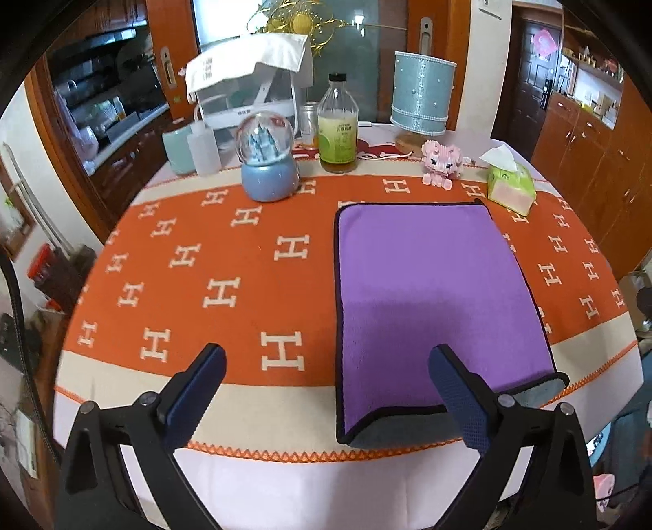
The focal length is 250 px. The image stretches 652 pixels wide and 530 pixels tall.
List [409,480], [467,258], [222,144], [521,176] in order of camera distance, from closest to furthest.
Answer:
[409,480] < [467,258] < [521,176] < [222,144]

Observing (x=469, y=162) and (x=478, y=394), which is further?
(x=469, y=162)

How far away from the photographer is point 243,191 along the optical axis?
0.444 meters

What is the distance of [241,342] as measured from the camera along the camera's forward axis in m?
0.268

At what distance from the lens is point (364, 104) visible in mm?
661

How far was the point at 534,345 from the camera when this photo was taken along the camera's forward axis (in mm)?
233

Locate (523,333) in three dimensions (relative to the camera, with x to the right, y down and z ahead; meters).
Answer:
(0.261, 0.075, 0.245)

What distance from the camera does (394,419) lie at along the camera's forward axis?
19.3 centimetres

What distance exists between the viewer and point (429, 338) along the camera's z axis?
0.256 meters

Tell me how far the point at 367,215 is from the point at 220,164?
373 millimetres

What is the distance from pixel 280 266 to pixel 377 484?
0.930ft

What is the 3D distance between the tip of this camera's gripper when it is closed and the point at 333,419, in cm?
13.6

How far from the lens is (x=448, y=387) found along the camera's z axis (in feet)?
0.282

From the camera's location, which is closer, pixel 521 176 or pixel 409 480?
pixel 409 480

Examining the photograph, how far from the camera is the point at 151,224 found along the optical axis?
41.1 centimetres

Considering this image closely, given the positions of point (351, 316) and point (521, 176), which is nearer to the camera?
point (351, 316)

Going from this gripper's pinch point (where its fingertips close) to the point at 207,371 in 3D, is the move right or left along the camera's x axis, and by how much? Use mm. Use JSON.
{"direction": "left", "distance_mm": 47}

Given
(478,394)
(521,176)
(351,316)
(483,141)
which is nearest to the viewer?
(478,394)

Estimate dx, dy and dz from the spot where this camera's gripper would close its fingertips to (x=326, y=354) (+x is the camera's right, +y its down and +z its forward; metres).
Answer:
(0.003, 0.048, 0.127)

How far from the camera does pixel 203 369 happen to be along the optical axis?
0.085m

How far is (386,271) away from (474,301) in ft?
0.405

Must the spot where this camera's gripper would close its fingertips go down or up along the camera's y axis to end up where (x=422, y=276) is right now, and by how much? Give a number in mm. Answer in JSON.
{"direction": "up", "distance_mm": 35}

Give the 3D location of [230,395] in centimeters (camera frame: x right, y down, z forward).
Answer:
(-9.9, 12.6, 23.1)

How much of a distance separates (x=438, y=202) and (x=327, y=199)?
199mm

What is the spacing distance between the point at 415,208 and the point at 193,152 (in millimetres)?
467

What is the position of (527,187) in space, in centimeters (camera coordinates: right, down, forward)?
(40.0, -17.4, 34.9)

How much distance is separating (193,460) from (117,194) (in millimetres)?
1513
